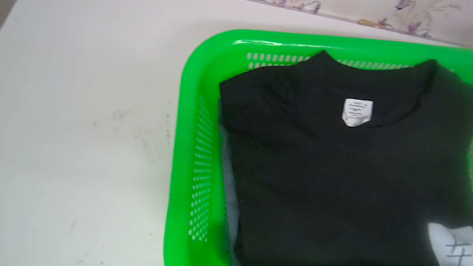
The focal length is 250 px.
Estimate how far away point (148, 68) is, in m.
0.346
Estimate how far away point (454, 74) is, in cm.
26.8
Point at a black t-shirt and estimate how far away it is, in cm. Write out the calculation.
Location: (354, 192)
Edges: (231, 157), (468, 176)
Span in the image = √((468 − 231)² + (176 − 157)²) = 238 px
Actual span ≈ 27.1 cm
Distance from the camera = focal length × actual span ÷ span in the image = 250 × 27.1 ÷ 238 = 28.5 cm
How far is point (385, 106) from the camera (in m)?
0.285
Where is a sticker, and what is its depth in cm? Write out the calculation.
Location: (356, 114)
Edges: (342, 111), (371, 115)
Span in the image = √((371 − 342)² + (115 − 111)²) = 29 px
Actual span ≈ 3.3 cm
Distance from the camera = focal length × actual span ÷ span in the image = 250 × 3.3 ÷ 29 = 28.4 cm
